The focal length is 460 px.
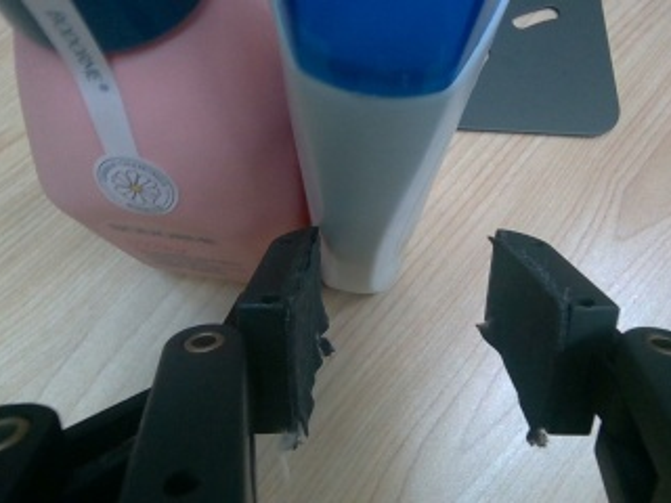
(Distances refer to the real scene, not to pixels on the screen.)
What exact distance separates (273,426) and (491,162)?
0.158 metres

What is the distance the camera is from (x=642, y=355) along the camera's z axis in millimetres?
63

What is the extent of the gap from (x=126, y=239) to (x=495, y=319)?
0.101 metres

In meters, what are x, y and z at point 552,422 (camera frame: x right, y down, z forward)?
(0.038, 0.030, 0.078)

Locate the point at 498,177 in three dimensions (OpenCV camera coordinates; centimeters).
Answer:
(7.1, -3.2, 19.4)

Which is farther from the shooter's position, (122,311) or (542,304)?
(122,311)

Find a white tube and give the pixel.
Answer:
(382, 158)

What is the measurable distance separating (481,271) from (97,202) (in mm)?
137

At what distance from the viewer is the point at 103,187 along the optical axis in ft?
0.343

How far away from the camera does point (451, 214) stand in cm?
18.9

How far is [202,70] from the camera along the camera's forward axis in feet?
0.286

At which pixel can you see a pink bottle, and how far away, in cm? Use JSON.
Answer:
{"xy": [162, 147], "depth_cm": 9.5}

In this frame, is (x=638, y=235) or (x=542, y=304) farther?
(x=638, y=235)

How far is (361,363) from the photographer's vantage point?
0.172 m

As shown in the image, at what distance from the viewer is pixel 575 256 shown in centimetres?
18.2

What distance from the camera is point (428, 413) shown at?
6.52 inches

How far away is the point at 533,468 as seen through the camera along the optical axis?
6.26 inches

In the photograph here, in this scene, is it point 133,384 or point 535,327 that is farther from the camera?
point 133,384

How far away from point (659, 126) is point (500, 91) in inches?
2.99
